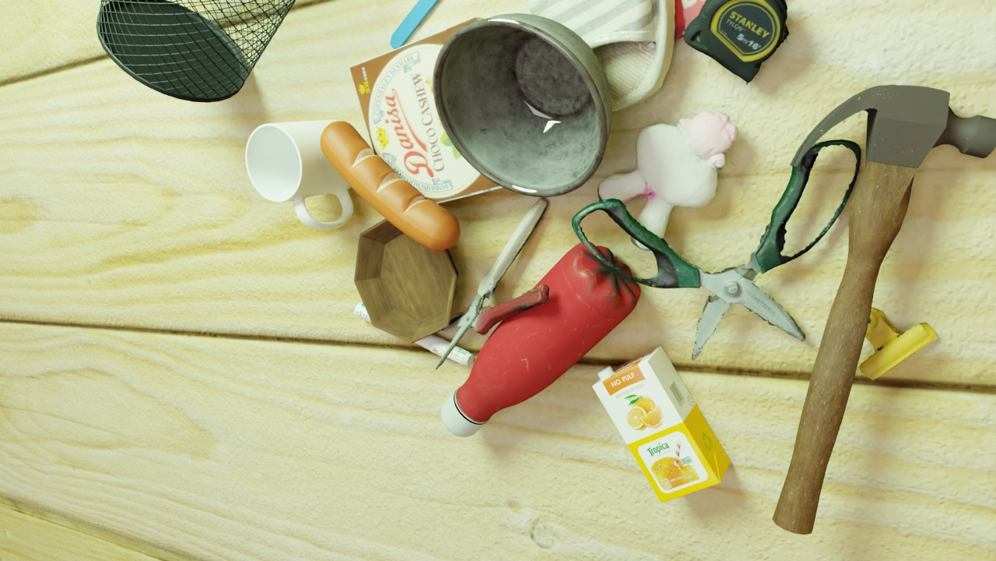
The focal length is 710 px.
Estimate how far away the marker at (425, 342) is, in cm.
74.5
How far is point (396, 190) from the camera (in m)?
0.630
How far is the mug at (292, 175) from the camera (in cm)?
71.2
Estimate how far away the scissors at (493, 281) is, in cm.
65.1
